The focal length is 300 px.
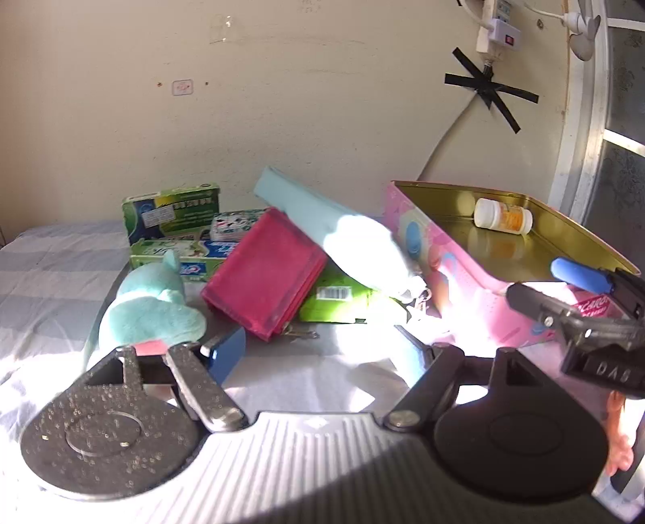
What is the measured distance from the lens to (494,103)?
16.61 inches

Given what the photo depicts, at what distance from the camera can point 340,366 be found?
22.5 cm

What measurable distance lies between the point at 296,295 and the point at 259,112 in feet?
0.977

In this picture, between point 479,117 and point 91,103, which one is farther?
point 479,117

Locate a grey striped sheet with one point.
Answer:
(48,274)

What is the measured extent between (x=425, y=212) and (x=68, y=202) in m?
0.635

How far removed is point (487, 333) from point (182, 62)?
49.5 centimetres

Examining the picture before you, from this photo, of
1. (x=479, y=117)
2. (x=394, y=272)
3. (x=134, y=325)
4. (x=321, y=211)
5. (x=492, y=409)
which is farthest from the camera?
(x=479, y=117)

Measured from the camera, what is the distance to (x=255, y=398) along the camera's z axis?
7.68 inches

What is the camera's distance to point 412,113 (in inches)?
16.70

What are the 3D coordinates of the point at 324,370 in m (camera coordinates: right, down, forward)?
(0.007, 0.084, 0.221)

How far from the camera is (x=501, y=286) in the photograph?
0.195m

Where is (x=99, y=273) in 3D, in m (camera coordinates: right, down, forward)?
(-0.281, 0.016, 0.318)

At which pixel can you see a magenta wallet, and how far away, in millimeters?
(266, 274), 233 millimeters

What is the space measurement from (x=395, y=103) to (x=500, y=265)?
29.3 centimetres

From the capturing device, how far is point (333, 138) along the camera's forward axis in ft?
1.416

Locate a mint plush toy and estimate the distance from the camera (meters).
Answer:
(153, 306), 0.169 meters

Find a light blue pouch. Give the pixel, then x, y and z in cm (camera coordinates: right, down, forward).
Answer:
[335, 230], at (1.4, -2.2, 21.0)

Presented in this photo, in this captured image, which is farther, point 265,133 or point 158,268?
point 265,133

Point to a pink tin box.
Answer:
[464, 282]

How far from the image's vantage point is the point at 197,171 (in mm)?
424

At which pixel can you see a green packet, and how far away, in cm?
(339,298), 26.6 cm

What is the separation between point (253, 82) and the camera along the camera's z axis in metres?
0.371
